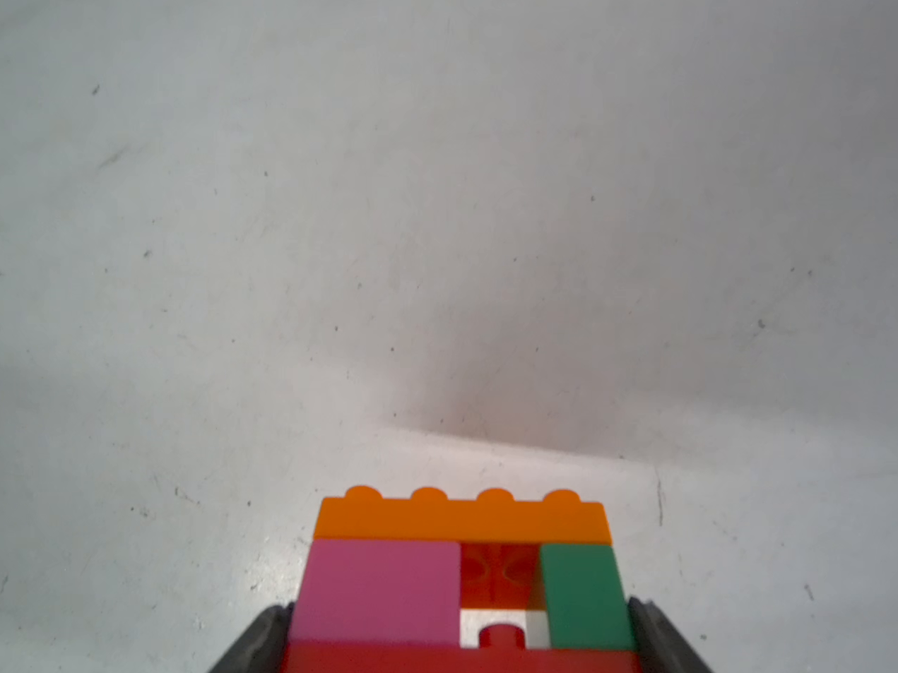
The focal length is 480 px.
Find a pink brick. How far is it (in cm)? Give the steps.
Pixel: (377, 590)
Edges: (300, 589), (459, 594)
Span in the image = sqrt((459 - 300)^2 + (594 - 589)^2) = 159 px
True span ≈ 3.2 cm
Depth = focal length * true span / span in the image = 480 * 3.2 / 159 = 9.7 cm
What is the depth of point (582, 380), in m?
0.152
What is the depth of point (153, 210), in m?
0.163
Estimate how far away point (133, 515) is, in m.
0.175
